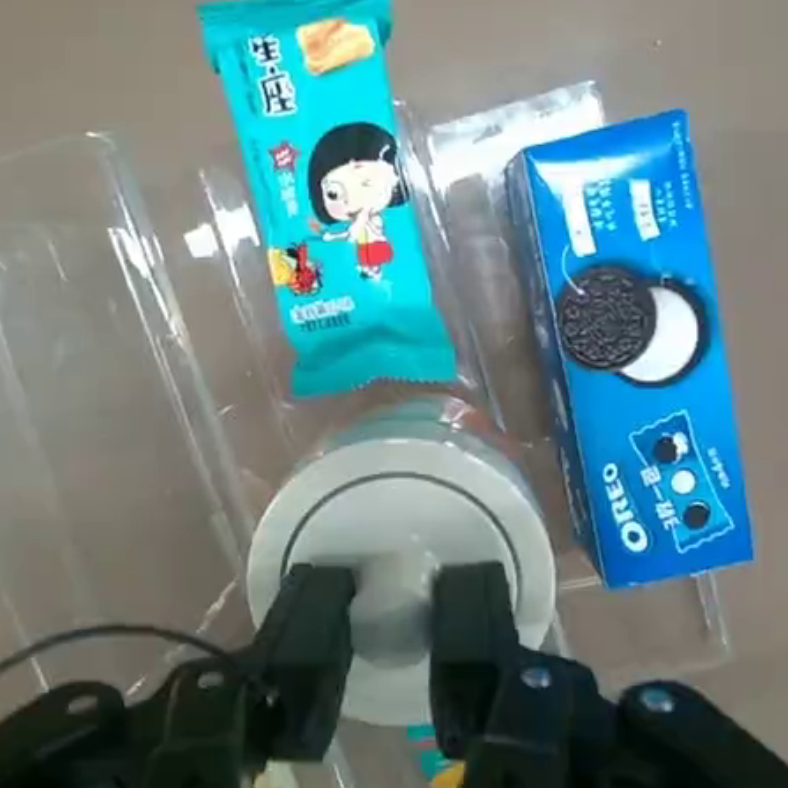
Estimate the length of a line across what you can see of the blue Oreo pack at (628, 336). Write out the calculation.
Physical span ≈ 17.3 cm
Edges: (593, 131), (671, 577)
Span in the image = √((671 - 593)² + (577 - 131)²) = 453 px
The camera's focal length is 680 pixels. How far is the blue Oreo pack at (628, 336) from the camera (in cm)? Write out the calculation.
Distance from the camera = focal length × physical span / span in the image = 680 × 17.3 / 453 = 26.0 cm
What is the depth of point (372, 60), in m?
0.197
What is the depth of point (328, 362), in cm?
21.7
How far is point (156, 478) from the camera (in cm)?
34.6
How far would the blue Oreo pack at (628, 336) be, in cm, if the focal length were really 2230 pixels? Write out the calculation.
Distance from the camera = focal length × physical span / span in the image = 2230 × 17.3 / 453 = 85.2 cm
